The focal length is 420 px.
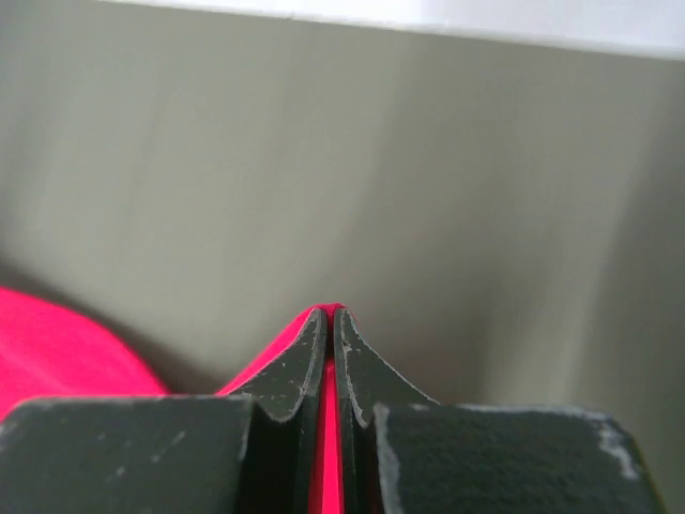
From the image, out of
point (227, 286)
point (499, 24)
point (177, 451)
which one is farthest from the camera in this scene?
point (227, 286)

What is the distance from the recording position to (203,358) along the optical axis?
290mm

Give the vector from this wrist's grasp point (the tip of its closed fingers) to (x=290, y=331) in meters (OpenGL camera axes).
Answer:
(-0.028, -0.024, -0.111)

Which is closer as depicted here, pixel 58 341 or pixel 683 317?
pixel 683 317

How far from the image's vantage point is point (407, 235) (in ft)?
0.80

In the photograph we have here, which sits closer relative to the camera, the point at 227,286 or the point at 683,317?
the point at 683,317

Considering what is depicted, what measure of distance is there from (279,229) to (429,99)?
12.2 cm

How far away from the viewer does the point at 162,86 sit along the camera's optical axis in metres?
0.32

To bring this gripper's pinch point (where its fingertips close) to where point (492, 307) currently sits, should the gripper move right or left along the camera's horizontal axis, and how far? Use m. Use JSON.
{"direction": "right", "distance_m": 0.084}

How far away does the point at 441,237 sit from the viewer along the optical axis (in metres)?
0.24

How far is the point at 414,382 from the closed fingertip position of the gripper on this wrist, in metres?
0.11

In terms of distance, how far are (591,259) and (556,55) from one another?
11.1cm

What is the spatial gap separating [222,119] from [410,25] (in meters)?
0.14

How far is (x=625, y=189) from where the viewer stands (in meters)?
0.20

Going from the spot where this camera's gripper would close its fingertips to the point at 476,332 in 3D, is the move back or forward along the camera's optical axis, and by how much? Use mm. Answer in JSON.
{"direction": "forward", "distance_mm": 76}

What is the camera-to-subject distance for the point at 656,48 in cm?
20.2

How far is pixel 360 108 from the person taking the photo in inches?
10.26

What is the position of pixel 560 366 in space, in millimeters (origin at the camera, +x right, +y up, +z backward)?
(110, -53, -209)

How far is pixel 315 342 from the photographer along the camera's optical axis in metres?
0.11

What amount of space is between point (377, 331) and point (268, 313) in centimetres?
7.5

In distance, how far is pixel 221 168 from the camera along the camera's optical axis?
296 millimetres

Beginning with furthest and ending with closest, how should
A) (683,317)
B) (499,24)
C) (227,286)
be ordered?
(227,286)
(499,24)
(683,317)

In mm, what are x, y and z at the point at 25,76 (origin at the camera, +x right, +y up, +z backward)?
(-294, 170, -384)

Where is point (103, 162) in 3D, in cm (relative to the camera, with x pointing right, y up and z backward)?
(-19.6, 8.0, -34.0)

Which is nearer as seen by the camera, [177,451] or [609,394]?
[177,451]

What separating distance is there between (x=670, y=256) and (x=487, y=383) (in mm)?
106

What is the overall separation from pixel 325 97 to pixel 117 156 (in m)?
0.18
